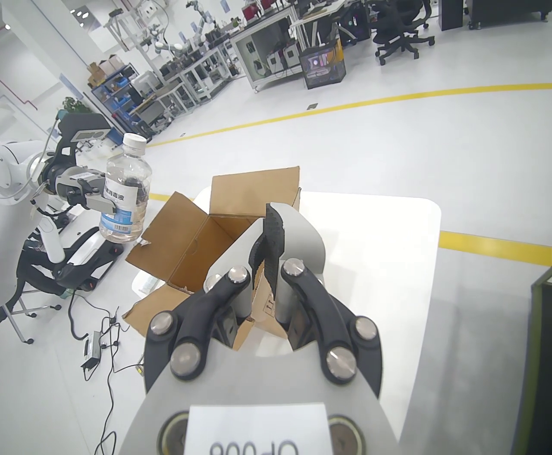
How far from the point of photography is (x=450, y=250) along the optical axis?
980mm

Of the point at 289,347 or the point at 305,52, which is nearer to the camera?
the point at 289,347

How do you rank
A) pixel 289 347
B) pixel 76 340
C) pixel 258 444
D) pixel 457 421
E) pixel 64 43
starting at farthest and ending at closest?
pixel 64 43
pixel 76 340
pixel 457 421
pixel 289 347
pixel 258 444

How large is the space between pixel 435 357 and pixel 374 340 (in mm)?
1097

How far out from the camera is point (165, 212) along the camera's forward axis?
21.29 inches

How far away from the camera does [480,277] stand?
2.820 feet

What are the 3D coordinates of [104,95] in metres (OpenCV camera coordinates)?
(-3.496, -2.666, 4.200)

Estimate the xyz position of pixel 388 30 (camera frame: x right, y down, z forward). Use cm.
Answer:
(139.5, -218.1, 216.0)

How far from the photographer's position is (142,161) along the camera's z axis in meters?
0.320

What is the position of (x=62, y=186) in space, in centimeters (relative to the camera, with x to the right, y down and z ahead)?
(-33.1, -5.4, 31.7)

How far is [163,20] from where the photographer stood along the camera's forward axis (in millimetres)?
4405

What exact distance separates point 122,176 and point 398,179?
1552 millimetres

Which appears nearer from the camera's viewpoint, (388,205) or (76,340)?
(388,205)

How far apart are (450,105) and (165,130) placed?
16.695 ft

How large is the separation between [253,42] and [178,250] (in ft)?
12.593

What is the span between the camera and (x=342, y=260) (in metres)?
0.531

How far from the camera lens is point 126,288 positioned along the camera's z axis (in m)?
1.892

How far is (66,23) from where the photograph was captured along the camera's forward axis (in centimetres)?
367.9

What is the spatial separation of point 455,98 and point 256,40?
2945mm

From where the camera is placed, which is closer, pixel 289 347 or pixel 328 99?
pixel 289 347

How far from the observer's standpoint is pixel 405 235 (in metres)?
0.499

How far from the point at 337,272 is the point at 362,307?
10.0cm

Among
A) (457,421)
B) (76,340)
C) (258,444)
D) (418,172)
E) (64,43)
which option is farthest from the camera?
(64,43)
